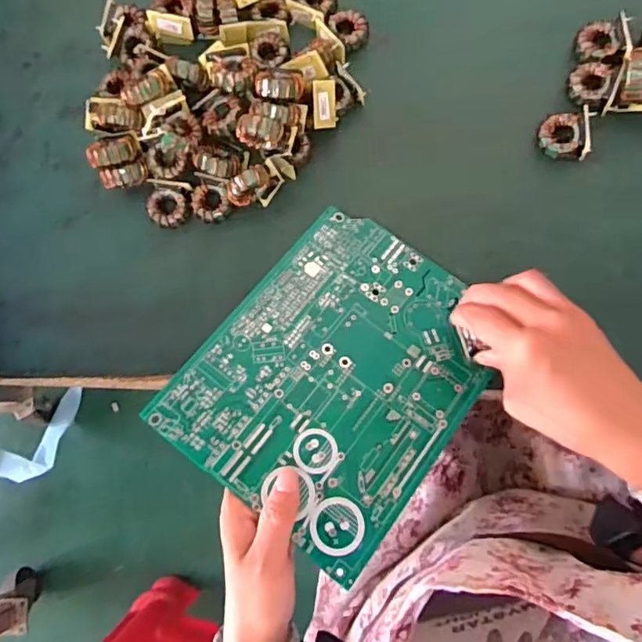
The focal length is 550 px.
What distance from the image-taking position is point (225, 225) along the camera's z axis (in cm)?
46.5

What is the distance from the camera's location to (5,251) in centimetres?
46.6

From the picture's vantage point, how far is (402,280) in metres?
0.423

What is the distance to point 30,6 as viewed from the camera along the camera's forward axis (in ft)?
1.642

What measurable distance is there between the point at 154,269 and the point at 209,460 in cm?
18.0

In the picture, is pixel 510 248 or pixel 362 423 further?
pixel 510 248

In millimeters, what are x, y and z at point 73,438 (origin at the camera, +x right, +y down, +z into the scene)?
(-521, 248, 1158)

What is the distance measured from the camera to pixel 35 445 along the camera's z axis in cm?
109.8

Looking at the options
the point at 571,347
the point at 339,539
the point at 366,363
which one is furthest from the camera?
the point at 366,363

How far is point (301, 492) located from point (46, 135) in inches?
14.86

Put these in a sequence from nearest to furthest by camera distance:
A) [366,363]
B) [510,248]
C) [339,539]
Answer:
[339,539] → [366,363] → [510,248]

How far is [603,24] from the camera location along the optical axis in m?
0.429

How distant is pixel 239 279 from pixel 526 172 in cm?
24.7

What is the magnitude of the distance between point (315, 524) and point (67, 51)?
454 mm

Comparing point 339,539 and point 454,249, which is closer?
point 339,539

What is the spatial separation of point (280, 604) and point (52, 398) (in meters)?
0.930

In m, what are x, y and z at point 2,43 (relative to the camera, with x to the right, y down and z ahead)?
(-0.286, -0.249, 0.494)

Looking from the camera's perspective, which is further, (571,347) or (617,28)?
(617,28)

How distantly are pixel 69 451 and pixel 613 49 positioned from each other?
1162mm

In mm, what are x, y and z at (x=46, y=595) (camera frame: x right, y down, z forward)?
(-537, 537, 1076)

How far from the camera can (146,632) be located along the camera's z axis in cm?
89.0

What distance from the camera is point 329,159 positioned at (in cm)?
45.7

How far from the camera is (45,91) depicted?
1.587 ft
